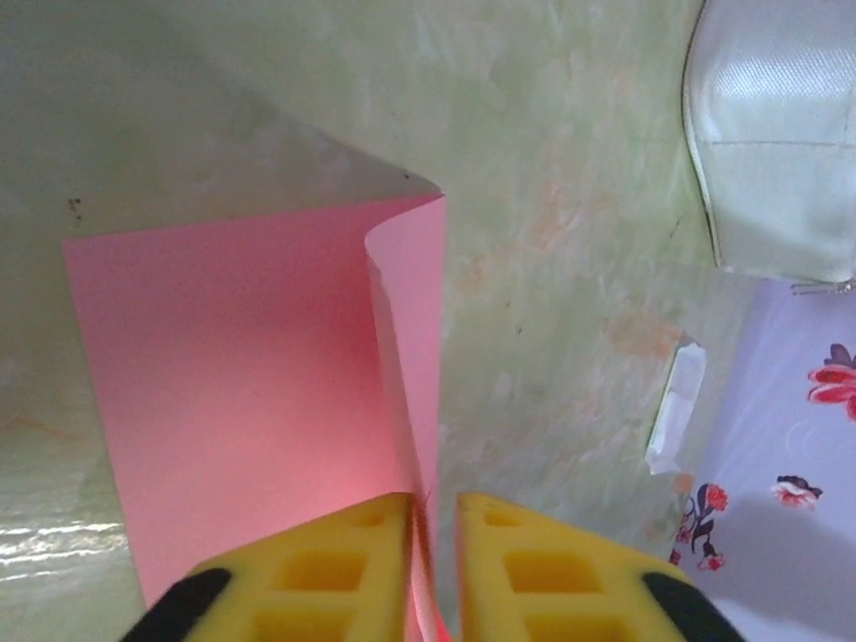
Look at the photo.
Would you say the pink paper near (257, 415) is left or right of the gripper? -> left
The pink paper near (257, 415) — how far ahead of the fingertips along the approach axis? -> approximately 1.0in
